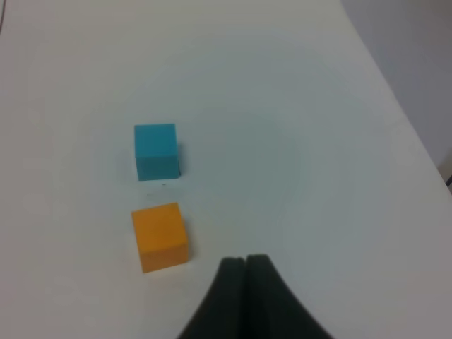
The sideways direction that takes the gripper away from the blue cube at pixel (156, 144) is right.
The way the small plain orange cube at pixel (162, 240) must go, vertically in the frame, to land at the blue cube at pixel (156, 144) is up.
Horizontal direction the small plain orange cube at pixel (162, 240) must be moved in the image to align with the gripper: right.
